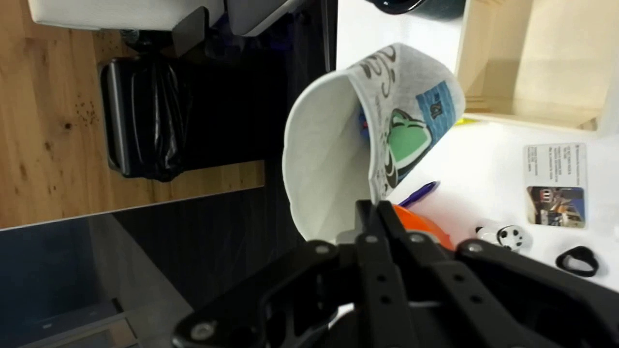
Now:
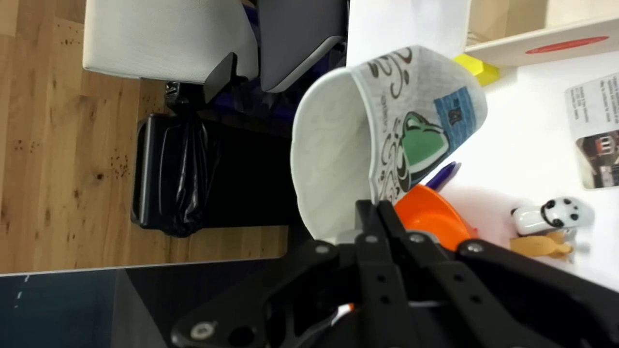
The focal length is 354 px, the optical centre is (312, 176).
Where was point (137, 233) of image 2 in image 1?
[118, 179]
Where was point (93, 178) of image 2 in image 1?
[61, 128]
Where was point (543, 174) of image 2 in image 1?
[500, 205]
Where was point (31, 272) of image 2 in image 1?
[20, 226]
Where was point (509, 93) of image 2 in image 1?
[482, 136]
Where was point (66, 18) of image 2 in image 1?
out of view
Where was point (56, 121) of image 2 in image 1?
[5, 69]
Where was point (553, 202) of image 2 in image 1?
[506, 232]
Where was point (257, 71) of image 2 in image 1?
[224, 8]
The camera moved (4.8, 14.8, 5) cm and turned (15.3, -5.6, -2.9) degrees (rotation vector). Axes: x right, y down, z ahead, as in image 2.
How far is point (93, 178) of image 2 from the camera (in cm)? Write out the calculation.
Same point in image 1: (61, 128)
Lens distortion: small
With the camera's turn undone = (61, 128) rotated by (-15.3, 5.6, 2.9) degrees = (111, 212)
Disparity in y = 212 - 178 = 34 px
Pixels from centre = 212 - 176 = 36 px
Depth = (focal length * move down - pixels from centre * move ahead) / disparity = (354 * 14.8 - 36 * 5) / 34 = (5239.2 - 180) / 34 = 5059.2 / 34 = 148.8 cm
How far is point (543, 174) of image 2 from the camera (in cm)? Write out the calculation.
Same point in image 1: (500, 205)
Lens distortion: small
With the camera's turn undone = (500, 205) rotated by (-15.3, 5.6, 2.9) degrees = (557, 322)
Disparity in y = 322 - 174 = 148 px
Pixels from centre = 322 - 176 = 146 px
Depth = (focal length * move down - pixels from centre * move ahead) / disparity = (354 * 14.8 - 146 * 5) / 148 = (5239.2 - 730) / 148 = 4509.2 / 148 = 30.5 cm
